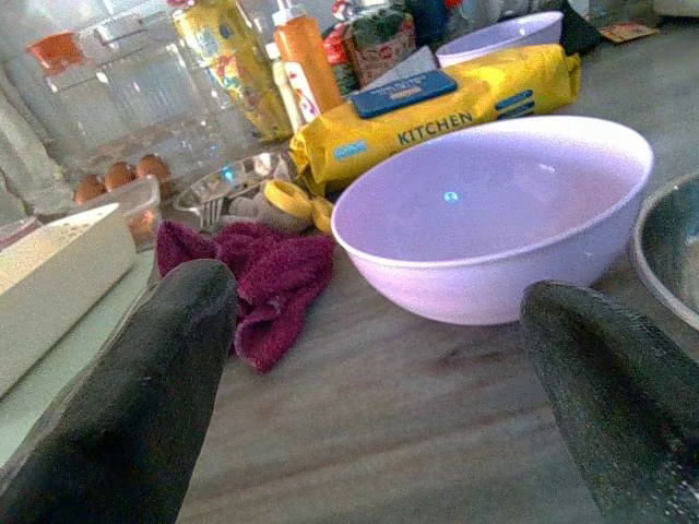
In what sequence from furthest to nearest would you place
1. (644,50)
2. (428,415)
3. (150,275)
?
(644,50) → (150,275) → (428,415)

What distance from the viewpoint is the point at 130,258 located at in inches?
14.66

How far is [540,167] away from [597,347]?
179 mm

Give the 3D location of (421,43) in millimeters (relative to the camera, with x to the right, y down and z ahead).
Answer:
(93, -293, 591)

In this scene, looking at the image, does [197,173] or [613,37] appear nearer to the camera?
[613,37]

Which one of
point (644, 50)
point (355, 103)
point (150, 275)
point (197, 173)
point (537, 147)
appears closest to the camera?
point (537, 147)

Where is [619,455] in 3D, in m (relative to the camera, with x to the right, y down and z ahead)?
(0.041, 0.030, 0.068)

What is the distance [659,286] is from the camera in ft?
0.51

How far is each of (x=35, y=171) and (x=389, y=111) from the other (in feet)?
2.23

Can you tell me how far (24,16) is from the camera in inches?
26.65

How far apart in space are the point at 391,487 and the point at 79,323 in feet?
0.87

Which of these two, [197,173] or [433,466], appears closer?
[433,466]

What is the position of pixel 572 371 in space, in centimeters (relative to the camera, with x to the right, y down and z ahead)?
(4.0, 2.0, 8.0)

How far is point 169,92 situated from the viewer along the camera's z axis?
0.66 m

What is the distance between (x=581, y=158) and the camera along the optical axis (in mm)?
210

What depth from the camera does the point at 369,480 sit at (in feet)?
0.54

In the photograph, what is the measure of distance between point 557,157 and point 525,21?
39.0cm

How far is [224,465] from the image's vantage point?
7.60 inches

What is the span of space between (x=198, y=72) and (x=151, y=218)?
28.8cm

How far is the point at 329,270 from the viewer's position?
0.938ft

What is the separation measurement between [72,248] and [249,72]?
1.261 ft

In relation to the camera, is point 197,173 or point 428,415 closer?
point 428,415

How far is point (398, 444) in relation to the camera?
17.2 centimetres
